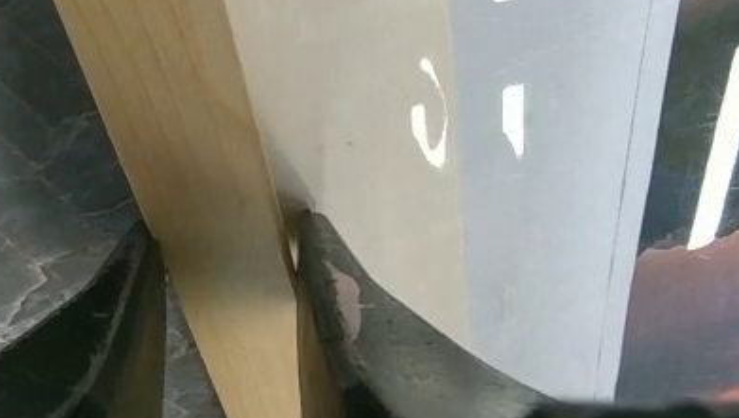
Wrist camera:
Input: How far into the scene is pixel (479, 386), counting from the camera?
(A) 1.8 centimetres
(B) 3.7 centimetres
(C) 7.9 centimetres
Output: C
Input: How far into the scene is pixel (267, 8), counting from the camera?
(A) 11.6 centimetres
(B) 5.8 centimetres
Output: A
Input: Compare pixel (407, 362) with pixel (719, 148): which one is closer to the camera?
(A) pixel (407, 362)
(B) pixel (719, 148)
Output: A
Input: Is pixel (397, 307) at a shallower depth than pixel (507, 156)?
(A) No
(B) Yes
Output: B
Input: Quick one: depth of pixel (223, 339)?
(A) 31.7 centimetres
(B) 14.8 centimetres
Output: B
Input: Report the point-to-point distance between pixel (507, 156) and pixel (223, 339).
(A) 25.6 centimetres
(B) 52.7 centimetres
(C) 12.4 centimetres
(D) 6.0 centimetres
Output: D
